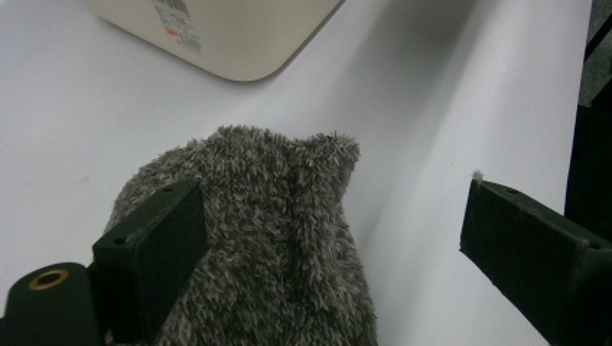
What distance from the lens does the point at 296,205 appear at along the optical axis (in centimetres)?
13.8

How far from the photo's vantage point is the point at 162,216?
7.3 cm

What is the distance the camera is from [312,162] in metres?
0.139

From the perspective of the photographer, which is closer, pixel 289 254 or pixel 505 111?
pixel 289 254

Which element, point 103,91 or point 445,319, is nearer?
point 445,319

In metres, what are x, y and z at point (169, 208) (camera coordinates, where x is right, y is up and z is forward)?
(-0.033, -0.009, 0.076)

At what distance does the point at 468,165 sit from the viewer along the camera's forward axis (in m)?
0.192

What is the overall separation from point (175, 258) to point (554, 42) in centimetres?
30.1

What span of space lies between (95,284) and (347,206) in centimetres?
13.4

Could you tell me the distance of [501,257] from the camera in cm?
8.0

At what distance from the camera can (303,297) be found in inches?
5.08

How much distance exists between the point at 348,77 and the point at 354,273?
13.8 cm

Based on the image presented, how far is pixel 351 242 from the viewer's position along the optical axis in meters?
0.156

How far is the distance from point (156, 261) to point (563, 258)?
8.7 cm

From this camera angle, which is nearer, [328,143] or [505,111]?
[328,143]

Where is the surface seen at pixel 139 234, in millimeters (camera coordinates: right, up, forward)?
(-35, -13, 65)

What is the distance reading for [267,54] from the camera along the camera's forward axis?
192 mm

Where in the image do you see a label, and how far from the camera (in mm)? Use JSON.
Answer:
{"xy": [176, 22], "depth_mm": 177}
